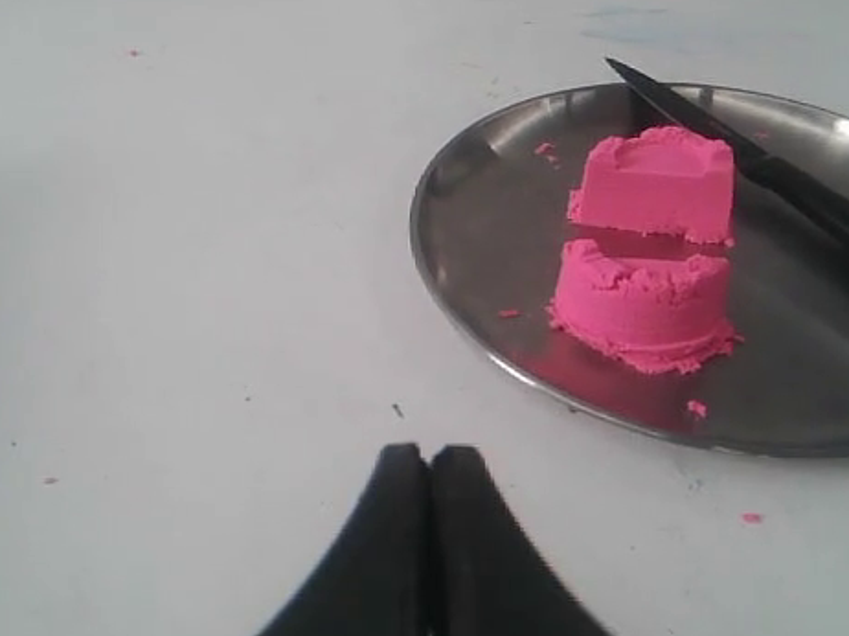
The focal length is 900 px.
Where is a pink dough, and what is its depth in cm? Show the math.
Position in the image: (655, 186)
Edge pixels: (585, 170), (734, 193)
Apparent size = √((734 − 585)² + (193 − 170)²) = 151 px
Actual size ≈ 6.3 cm
Depth = focal length × actual size ÷ apparent size = 900 × 6.3 ÷ 151 = 37.5 cm
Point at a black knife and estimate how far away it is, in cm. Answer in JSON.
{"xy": [805, 206], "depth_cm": 41.0}
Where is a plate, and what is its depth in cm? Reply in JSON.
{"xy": [478, 249], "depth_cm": 39.8}
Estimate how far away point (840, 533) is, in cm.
28.3
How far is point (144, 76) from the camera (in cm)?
54.5
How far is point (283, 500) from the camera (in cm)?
29.4
